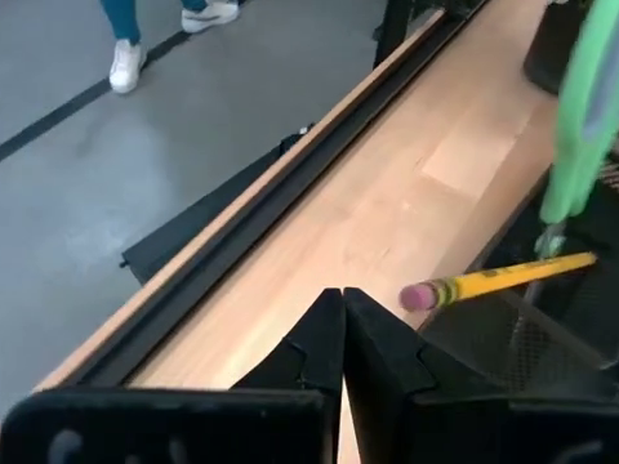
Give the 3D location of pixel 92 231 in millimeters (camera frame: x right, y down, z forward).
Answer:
(-640, -2, 1202)

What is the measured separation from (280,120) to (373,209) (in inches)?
49.96

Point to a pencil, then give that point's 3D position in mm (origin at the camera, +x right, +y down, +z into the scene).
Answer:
(497,277), at (71, 17, 161)

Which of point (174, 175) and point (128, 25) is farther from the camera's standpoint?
point (128, 25)

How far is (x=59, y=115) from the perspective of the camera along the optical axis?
57.37 inches

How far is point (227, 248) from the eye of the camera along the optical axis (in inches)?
9.83

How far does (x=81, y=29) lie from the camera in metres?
1.760

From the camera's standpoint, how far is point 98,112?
1477mm

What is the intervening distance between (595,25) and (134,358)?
24.5cm

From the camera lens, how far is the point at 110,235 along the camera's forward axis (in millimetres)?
1196

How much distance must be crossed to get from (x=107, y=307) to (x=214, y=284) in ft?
3.199

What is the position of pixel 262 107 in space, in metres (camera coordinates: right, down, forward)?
(-0.174, -0.456, 1.530)

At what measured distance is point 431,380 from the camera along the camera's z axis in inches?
2.45

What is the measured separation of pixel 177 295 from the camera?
0.748 feet

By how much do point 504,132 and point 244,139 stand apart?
3.846ft

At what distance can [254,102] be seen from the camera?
1.542 m

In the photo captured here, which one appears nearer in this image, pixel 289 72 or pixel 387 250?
pixel 387 250

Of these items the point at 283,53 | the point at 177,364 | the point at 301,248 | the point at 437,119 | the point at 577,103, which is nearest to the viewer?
the point at 577,103
